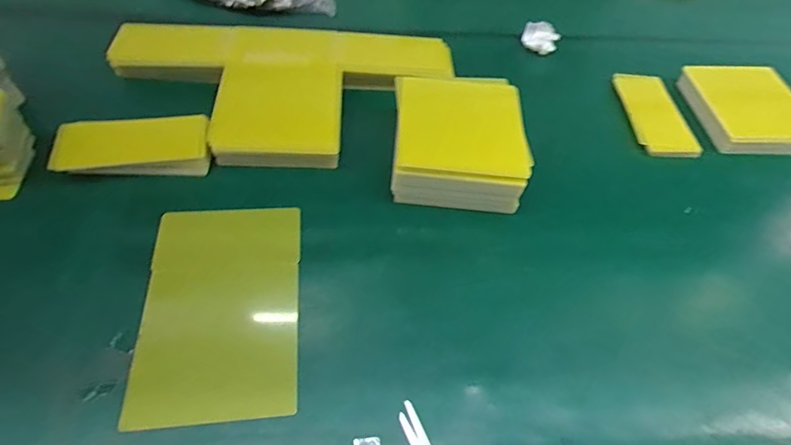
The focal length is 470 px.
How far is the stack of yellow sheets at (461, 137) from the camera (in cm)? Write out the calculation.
Opposite edges: (393, 159), (533, 159)
Physical size ≈ 16.3 cm
Apparent size = 533 - 393 = 140 px
Depth = focal length * physical size / apparent size = 470 * 16.3 / 140 = 54.7 cm
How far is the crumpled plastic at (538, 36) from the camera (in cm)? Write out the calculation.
Opposite edges: (520, 38), (561, 38)
Physical size ≈ 6.2 cm
Apparent size = 561 - 520 = 41 px
Depth = focal length * physical size / apparent size = 470 * 6.2 / 41 = 71.1 cm
